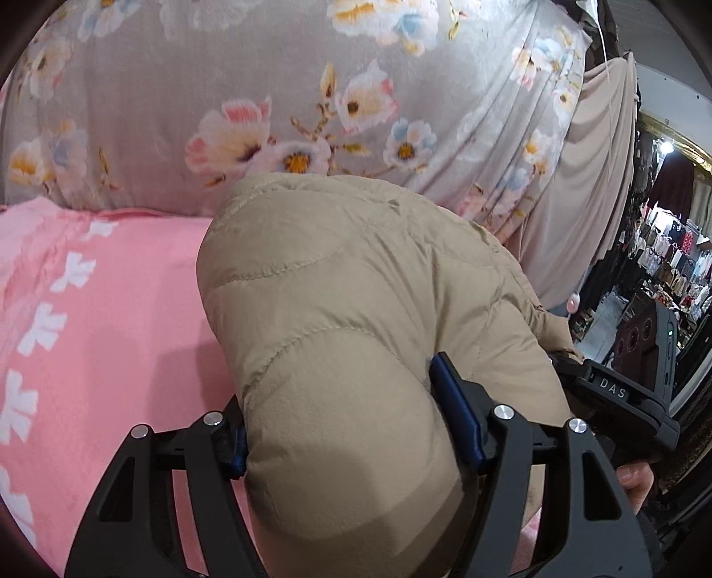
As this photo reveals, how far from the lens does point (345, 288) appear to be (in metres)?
0.11

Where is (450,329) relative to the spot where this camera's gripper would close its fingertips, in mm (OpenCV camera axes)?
(51, -13, 9)

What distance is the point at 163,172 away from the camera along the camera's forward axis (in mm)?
449

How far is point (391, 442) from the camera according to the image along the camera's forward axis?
0.07 metres

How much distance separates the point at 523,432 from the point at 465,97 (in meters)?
0.84

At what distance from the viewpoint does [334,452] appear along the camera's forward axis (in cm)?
6.5

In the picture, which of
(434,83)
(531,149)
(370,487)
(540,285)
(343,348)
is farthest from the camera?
(540,285)

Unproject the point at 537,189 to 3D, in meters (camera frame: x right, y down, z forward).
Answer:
(0.612, -0.332, 0.727)

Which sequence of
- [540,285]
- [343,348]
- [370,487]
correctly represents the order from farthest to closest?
[540,285], [343,348], [370,487]

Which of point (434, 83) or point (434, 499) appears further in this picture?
point (434, 83)

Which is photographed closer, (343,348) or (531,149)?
(343,348)

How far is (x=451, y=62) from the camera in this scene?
50.9 centimetres

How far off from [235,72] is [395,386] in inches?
22.52

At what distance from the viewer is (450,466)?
0.07 m

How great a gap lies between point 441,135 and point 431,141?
0.04 m

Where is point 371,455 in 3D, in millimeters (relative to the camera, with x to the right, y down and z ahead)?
(4, 46, 66)

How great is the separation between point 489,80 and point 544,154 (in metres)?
0.30

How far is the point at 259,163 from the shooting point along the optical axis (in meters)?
0.54

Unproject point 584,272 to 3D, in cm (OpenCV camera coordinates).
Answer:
(99.2, -6.7, 87.9)

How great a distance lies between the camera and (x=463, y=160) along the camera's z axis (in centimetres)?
73.7

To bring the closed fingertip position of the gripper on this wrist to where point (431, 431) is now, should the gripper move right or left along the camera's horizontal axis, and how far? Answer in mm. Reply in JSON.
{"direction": "right", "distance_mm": 25}

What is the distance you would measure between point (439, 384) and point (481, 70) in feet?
2.85

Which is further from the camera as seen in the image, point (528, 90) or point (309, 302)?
point (528, 90)

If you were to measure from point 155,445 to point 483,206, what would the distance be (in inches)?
39.46

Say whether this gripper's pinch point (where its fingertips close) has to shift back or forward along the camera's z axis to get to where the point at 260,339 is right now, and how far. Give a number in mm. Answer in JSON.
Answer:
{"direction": "back", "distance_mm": 37}

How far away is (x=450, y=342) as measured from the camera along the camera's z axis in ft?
0.45

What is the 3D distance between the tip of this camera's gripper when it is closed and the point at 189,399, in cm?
24.4
